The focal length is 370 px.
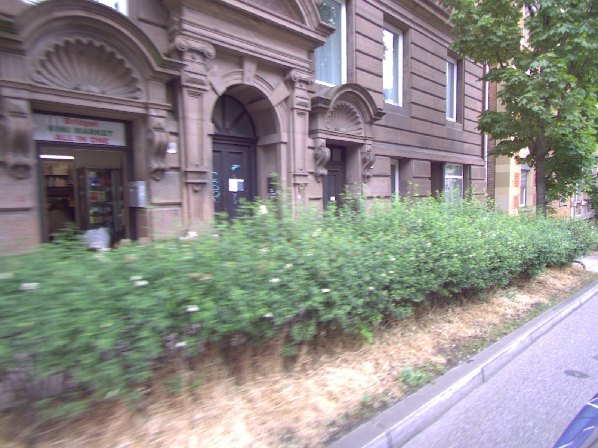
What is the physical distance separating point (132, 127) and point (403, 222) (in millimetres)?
3862

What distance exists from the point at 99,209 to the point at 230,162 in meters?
2.40

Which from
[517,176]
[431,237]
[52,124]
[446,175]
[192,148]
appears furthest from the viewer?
[517,176]

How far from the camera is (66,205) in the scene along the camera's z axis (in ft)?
23.1

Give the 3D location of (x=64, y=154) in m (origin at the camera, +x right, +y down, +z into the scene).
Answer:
(-4.04, -1.16, 6.40)

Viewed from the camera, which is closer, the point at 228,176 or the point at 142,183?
the point at 142,183

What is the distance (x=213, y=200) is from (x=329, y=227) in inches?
118

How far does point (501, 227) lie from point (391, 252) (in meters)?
2.94

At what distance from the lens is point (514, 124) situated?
731 centimetres

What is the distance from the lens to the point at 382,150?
862 cm

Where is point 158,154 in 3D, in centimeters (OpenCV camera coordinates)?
(-189, -91, 499)

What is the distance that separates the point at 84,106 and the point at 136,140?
0.78m

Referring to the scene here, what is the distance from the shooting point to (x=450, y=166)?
1255 cm

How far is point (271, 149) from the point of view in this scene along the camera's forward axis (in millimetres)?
6905

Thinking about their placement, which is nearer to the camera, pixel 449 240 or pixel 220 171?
pixel 449 240

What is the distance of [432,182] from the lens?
37.7 feet

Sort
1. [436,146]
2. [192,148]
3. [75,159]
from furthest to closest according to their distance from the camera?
1. [436,146]
2. [75,159]
3. [192,148]

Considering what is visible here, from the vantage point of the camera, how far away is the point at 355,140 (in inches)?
315

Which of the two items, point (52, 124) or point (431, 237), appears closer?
point (431, 237)

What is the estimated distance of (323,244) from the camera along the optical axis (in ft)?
9.70

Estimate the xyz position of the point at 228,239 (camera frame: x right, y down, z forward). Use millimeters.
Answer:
(-478, 101, 2507)

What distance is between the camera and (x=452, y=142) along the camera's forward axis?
11.4 meters

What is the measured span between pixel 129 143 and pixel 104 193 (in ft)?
5.30
